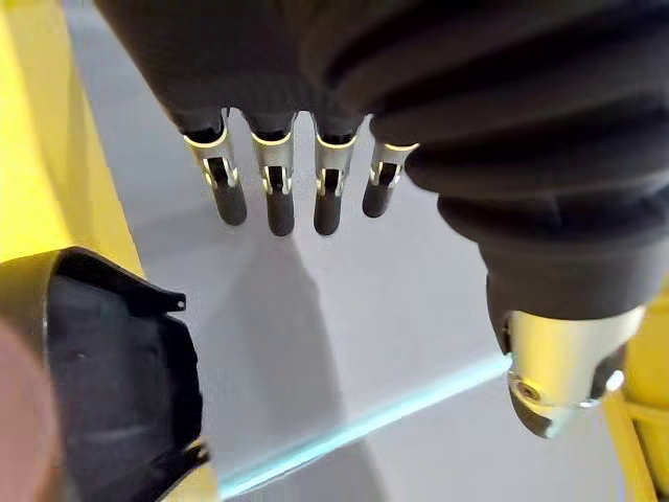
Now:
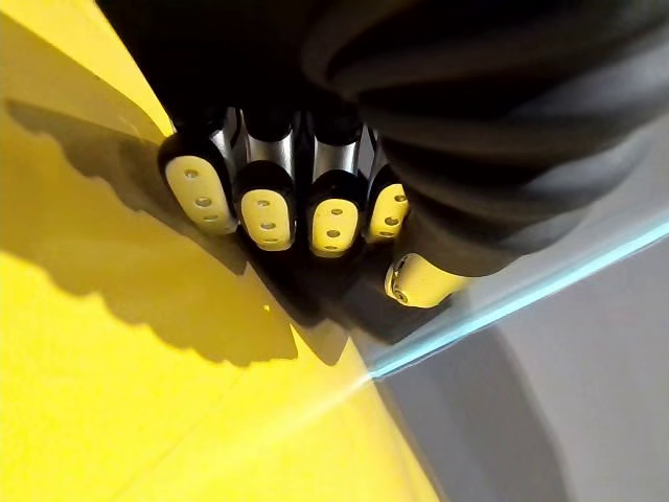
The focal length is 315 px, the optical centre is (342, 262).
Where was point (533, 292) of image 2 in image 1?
[402, 407]
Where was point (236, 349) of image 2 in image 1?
out of view
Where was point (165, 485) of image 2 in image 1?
out of view
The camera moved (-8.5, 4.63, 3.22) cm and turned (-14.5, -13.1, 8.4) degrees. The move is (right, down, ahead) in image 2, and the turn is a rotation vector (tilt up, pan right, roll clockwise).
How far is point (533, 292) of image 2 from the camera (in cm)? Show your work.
Match in image 1: (402, 407)
Lens distortion: small
With the camera's turn undone = (402, 407) rotated by (14.5, 13.1, -8.4) degrees = (489, 311)
Disparity in x = 489 − 533 = -44 px
Pixels from centre = 489 − 342 = 147 px
Depth = (focal length × move right − pixels from centre × move ahead) / disparity = (315 × (-8.5) − 147 × 3.22) / (-44) = (-2677.5 − 473.34) / (-44) = -3150.84 / (-44) = 71.6 cm
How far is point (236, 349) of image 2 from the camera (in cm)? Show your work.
Match in image 1: out of view, so can't triangulate
Estimated depth ≈ 7.5 cm
